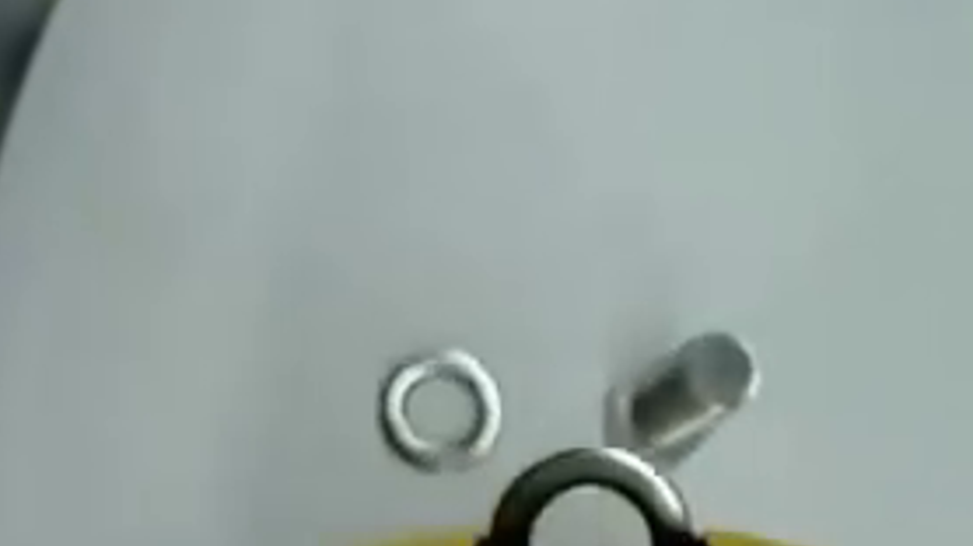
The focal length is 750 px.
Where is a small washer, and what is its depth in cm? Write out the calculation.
Location: (453, 369)
Edge pixels: (442, 351), (442, 470)
Size in the image = 470 - 351 = 119 px
Actual size ~ 3.5 cm
Depth = focal length * actual size / size in the image = 750 * 3.5 / 119 = 22.1 cm
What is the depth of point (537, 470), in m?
0.129
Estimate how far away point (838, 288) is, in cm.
23.6
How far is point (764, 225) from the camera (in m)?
0.243
